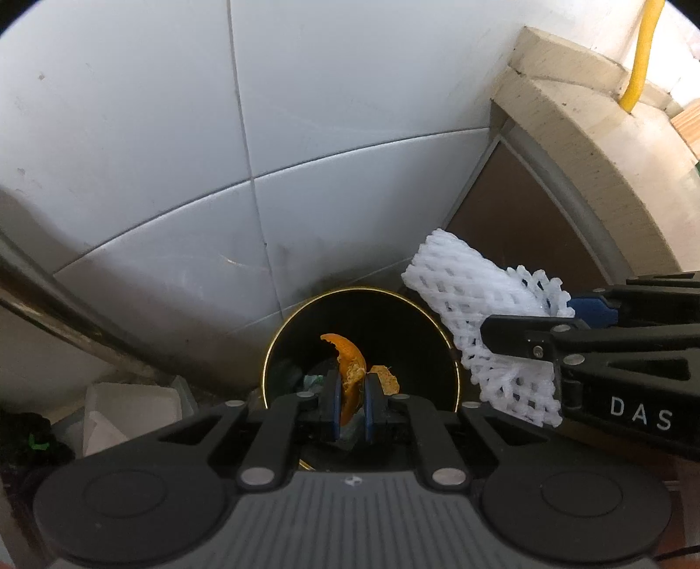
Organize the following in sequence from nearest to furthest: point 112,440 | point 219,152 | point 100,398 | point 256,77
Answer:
point 256,77, point 219,152, point 112,440, point 100,398

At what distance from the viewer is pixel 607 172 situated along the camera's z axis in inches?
6.13

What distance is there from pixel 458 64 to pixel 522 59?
5.8 centimetres

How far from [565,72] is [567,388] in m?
0.275

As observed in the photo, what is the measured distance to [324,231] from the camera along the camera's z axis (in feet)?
0.993

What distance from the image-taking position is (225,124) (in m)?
0.150

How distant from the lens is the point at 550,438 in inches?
2.64

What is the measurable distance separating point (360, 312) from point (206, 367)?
25.3 cm

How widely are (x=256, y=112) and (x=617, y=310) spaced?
0.210 metres

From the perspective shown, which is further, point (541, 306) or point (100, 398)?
point (100, 398)

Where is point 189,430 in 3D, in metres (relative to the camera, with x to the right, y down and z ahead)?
(-0.045, 0.034, 0.077)

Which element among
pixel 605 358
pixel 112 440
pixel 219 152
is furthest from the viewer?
pixel 112 440

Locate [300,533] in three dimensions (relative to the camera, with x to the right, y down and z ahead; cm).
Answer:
(-0.8, 3.6, 4.2)

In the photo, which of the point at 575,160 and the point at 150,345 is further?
the point at 150,345

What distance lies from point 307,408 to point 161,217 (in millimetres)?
164

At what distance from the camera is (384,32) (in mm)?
133

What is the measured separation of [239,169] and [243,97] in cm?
5.3

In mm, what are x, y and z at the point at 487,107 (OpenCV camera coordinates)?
(117, -171, 226)

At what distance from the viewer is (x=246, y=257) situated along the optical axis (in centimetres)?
27.8

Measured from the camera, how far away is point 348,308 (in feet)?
1.374

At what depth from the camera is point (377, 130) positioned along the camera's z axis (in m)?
0.209

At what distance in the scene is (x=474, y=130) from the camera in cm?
25.0

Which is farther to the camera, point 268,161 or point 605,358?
point 268,161
